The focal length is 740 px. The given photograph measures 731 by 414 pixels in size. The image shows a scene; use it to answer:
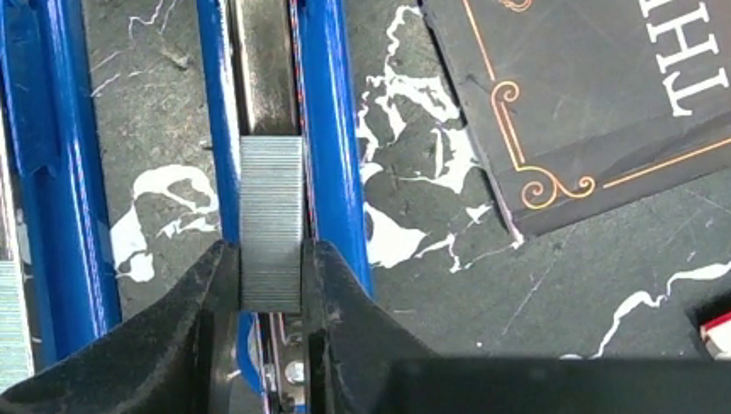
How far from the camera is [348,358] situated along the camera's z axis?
0.280 ft

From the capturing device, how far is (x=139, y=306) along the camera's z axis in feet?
0.636

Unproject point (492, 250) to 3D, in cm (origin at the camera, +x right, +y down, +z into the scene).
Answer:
(3.2, 1.1, 19.1)

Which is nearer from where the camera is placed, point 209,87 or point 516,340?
point 209,87

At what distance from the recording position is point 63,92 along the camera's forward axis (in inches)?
6.60

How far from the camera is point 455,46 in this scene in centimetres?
16.7

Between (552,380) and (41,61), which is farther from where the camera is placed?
(41,61)

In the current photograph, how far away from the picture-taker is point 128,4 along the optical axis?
0.561 ft

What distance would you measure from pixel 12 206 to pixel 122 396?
3.98 inches

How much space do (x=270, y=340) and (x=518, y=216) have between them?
0.221ft

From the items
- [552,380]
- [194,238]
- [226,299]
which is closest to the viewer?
[552,380]

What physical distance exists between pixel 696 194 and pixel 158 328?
144mm

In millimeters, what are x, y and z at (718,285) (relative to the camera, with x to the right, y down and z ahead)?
(89, 20, 195)

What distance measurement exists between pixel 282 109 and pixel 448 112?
0.160 feet

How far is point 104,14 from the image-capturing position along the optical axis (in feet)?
0.563

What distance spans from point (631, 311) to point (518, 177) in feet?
0.169

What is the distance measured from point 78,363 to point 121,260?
4.42 inches

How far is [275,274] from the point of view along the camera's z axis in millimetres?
144

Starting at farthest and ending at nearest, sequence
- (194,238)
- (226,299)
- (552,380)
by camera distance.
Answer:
(194,238)
(226,299)
(552,380)

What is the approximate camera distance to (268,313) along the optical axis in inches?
5.75

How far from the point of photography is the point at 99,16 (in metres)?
0.172

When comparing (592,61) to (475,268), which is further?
(475,268)

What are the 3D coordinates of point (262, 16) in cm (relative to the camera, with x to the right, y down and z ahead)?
(-2.1, -3.9, 14.6)
